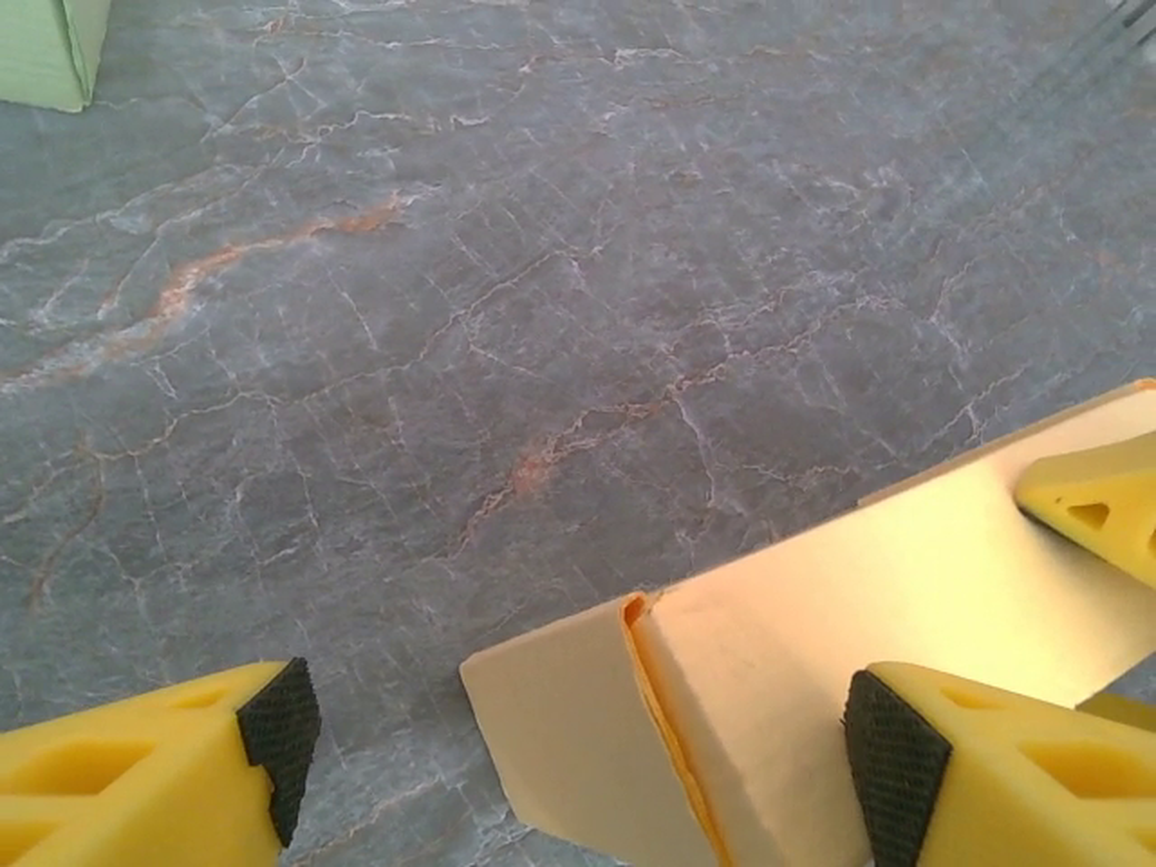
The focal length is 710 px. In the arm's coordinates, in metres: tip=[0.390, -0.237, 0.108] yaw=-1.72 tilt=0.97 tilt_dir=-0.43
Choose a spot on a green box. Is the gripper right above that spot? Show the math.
Green box: pixel (46, 44)
Spot straight below the gripper: (435, 740)
Offset right in the image ≈ -0.126 m
Offset up in the image ≈ 0.172 m
Image right, in the arm's axes = (cos(yaw), sin(yaw)) = (cos(-1.72), sin(-1.72)) = (-0.149, -0.989)
Image up, in the arm's axes = (-sin(yaw), cos(yaw)) = (0.989, -0.149)
Move = offset right · image right + offset up · image up = -0.126 · (-0.149, -0.989) + 0.172 · (0.989, -0.149) = (0.189, 0.099) m
Goal = tip + move = (0.390, -0.237) + (0.189, 0.099) = (0.579, -0.138) m
Distance to move = √(0.189² + 0.099²) = 0.213 m
Lined up (within 0.02 m)? 0.213 ≥ 0.02, so no
